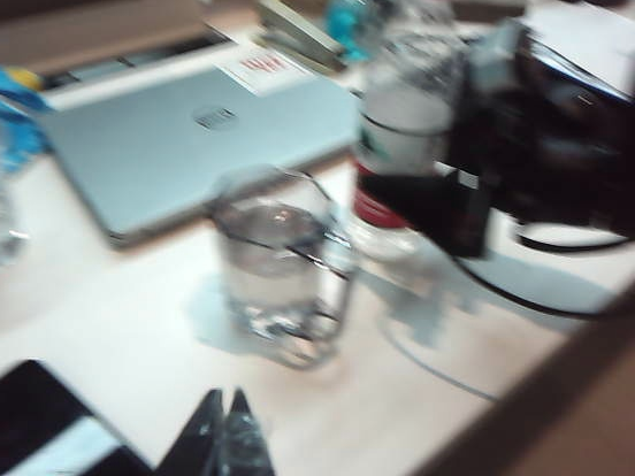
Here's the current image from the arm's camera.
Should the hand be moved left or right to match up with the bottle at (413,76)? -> right
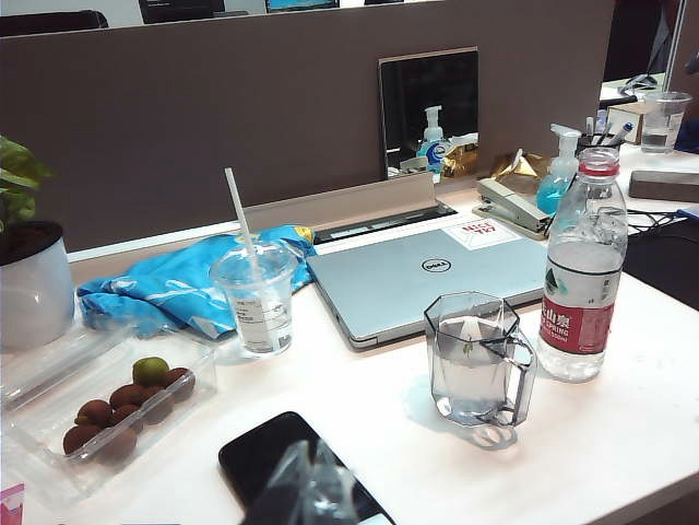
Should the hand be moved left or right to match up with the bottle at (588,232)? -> right
